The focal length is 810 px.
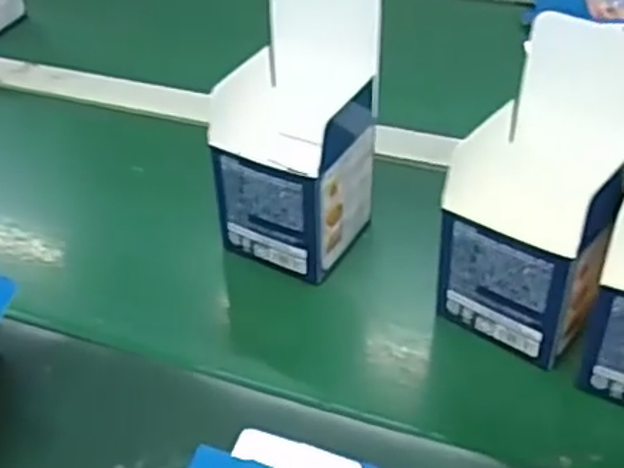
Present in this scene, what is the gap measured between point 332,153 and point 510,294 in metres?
0.136

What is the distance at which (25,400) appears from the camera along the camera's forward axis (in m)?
0.492

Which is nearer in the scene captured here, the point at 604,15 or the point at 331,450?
the point at 331,450

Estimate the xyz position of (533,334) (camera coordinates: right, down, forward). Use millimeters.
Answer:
(132, 60, 488)

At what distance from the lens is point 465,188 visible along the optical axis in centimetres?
46.3

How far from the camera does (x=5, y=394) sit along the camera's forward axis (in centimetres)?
49.5

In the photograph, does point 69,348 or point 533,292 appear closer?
point 533,292

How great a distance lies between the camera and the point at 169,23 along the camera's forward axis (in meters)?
1.081

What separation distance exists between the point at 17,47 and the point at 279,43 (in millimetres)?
412

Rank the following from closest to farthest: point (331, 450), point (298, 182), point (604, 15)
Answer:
point (331, 450)
point (298, 182)
point (604, 15)

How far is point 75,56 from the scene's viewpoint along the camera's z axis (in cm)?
106.0

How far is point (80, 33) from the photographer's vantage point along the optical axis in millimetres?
1048

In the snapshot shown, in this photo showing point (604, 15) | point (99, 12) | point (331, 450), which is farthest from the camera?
point (99, 12)

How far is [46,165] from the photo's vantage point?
0.811 meters

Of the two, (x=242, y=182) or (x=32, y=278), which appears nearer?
(x=242, y=182)

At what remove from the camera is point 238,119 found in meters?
0.528

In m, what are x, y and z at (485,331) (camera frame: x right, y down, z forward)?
(0.109, 0.061, 0.511)

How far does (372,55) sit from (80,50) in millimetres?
658

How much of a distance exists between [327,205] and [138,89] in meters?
0.318

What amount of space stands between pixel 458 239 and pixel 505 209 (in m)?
0.040

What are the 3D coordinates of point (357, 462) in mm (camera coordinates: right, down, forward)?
(24, 124, 445)

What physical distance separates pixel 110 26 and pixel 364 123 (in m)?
0.637

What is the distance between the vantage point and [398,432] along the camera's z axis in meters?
0.463
